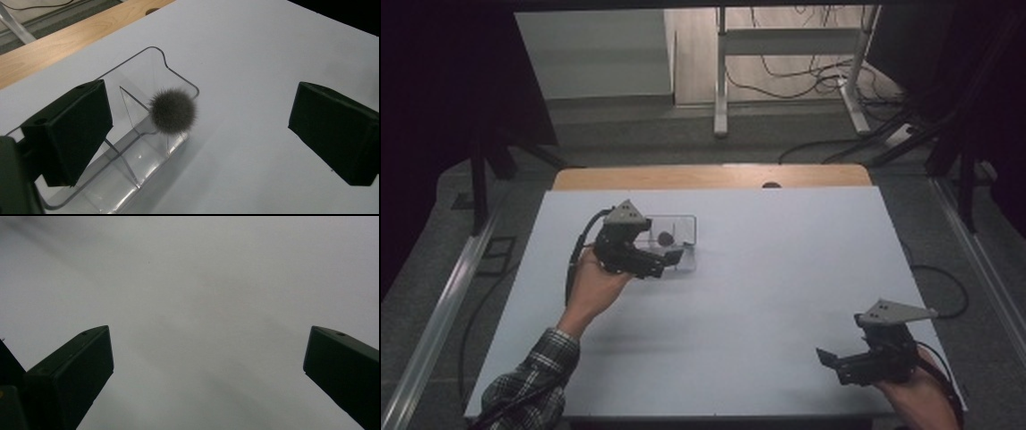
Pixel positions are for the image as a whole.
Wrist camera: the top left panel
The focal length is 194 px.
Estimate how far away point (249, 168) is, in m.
0.220
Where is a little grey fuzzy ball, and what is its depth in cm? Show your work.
Pixel: (173, 109)
Endpoints: (166, 90), (181, 133)
Span in pixels = sqrt((181 - 166)**2 + (133 - 90)**2) = 46 px
Actual span ~ 2.5 cm
Depth = focal length * actual span / span in pixels = 194 * 2.5 / 46 = 10.5 cm
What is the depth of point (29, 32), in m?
1.266
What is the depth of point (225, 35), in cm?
36.1
